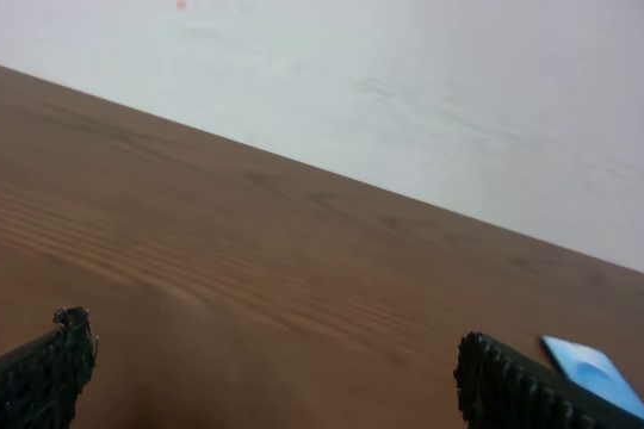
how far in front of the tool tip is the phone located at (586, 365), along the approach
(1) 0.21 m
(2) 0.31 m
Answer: (1) 0.21 m
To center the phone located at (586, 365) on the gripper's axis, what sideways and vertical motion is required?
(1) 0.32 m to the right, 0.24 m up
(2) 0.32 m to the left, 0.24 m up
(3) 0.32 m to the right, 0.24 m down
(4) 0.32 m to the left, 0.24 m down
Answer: (3) 0.32 m to the right, 0.24 m down
